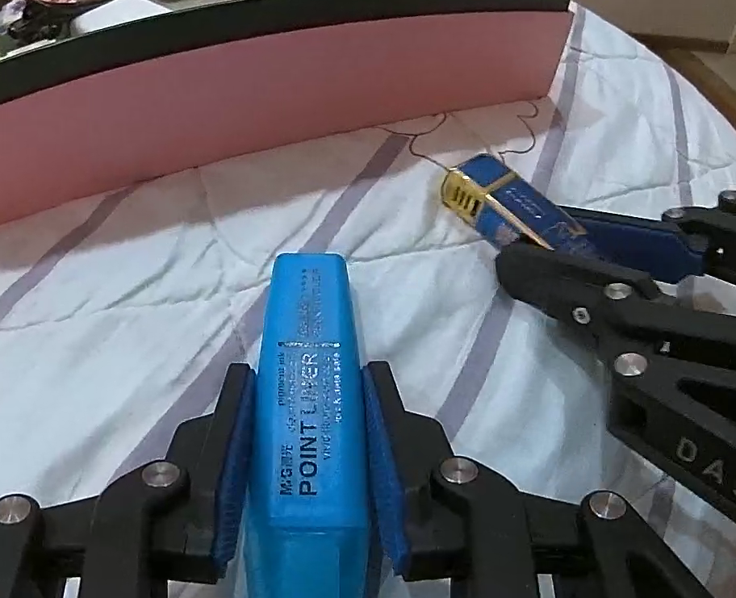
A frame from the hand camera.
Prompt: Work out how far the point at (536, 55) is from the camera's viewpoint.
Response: 19.1cm.

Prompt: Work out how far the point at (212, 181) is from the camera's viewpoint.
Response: 15.9cm.

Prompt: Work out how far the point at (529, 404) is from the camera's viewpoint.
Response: 12.7cm.

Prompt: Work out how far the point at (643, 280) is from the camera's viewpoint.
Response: 11.5cm.

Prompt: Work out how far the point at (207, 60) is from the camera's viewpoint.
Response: 13.3cm.

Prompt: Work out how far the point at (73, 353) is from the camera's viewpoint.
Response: 11.7cm.

